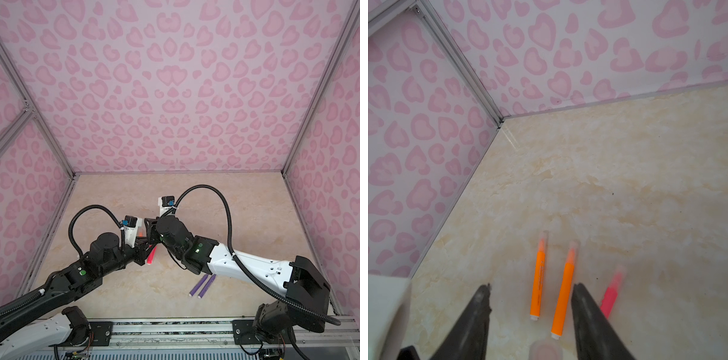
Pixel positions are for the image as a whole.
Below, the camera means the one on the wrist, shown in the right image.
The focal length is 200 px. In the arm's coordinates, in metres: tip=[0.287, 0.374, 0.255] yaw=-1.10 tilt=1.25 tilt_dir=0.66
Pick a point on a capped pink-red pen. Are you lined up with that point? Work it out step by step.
Capped pink-red pen: at (612, 292)
Spot straight below the gripper: (619, 344)
Gap right in the image: about 0.008 m, after correcting for the viewing angle (in raw pixels, the point is left of the landing spot)
Gap up in the image: about 0.052 m
Image right, in the arm's axes = (cos(yaw), sin(yaw)) = (cos(-1.10), sin(-1.10)) = (0.454, -0.891)
Image up, in the arm's axes = (-sin(yaw), cos(yaw)) = (0.891, 0.454)
Move = gap right * image right + gap up * image up = 0.008 * (0.454, -0.891) + 0.052 * (0.891, 0.454) = (0.050, 0.016) m
Goal = tip + move = (0.287, 0.374) + (0.050, 0.016) = (0.337, 0.390) m
Distance to move = sqrt(0.050^2 + 0.016^2) = 0.052 m
Lined up (within 0.02 m)? 0.052 >= 0.02, so no
